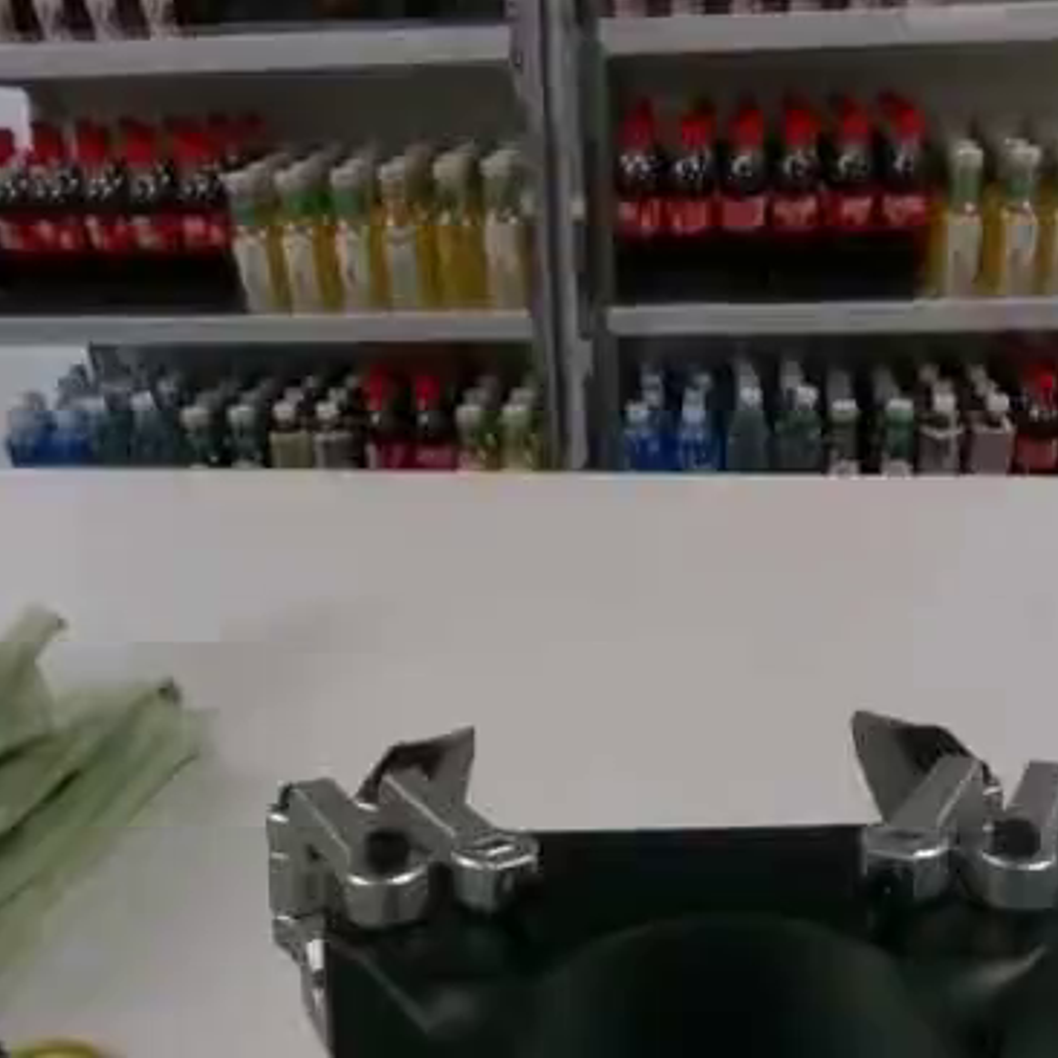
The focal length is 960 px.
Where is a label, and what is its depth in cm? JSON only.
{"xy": [961, 270], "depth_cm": 129.9}
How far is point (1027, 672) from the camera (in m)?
0.463
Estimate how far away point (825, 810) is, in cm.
38.4
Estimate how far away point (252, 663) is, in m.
0.484
